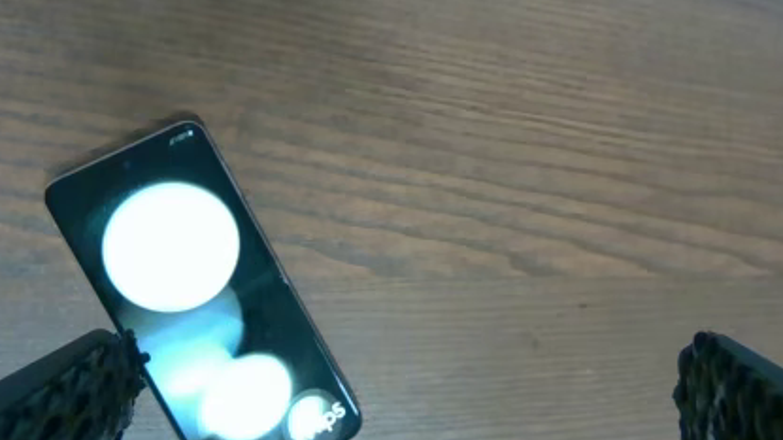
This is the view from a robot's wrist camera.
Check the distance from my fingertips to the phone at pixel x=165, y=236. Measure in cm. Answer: 19.8 cm.
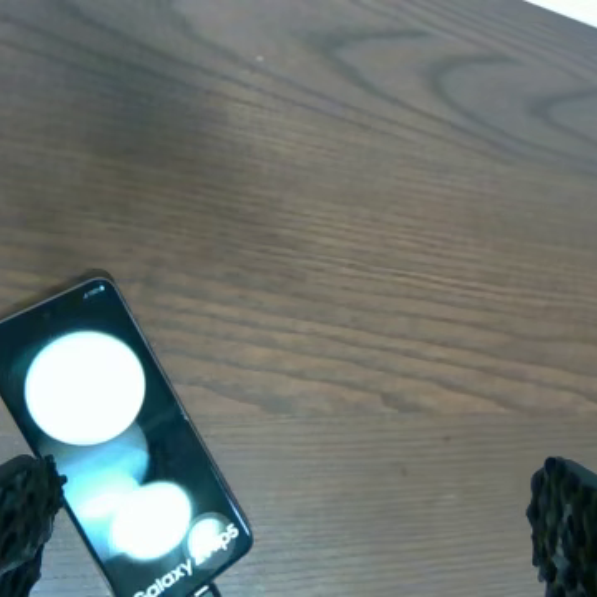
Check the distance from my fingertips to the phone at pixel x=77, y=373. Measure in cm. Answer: 20.0 cm.
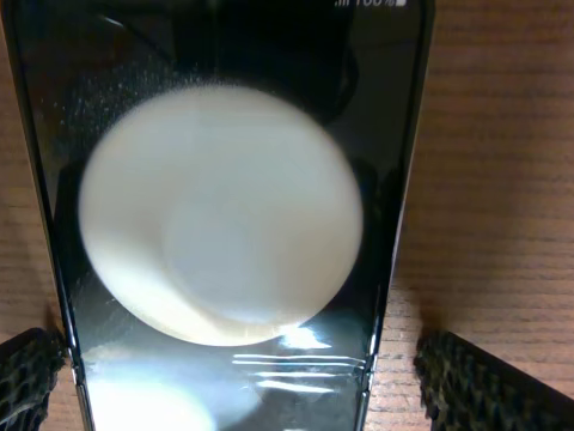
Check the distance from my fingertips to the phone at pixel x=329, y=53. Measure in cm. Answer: 7.0 cm.
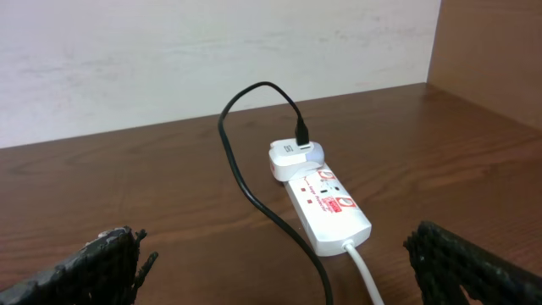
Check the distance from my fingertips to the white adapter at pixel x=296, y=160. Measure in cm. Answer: 25.0 cm.
